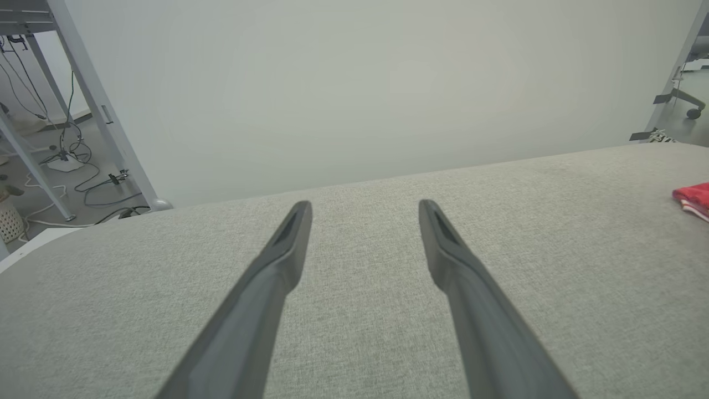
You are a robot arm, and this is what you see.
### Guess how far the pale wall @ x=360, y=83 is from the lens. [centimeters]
The depth is 51.3 cm.

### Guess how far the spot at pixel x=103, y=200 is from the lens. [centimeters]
The depth is 114.1 cm.

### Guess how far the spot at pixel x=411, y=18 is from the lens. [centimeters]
The depth is 46.3 cm.

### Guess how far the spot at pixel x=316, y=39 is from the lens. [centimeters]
The depth is 46.5 cm.

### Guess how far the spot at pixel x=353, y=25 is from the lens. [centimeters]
The depth is 45.9 cm.

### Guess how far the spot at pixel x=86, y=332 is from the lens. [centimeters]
The depth is 19.6 cm.

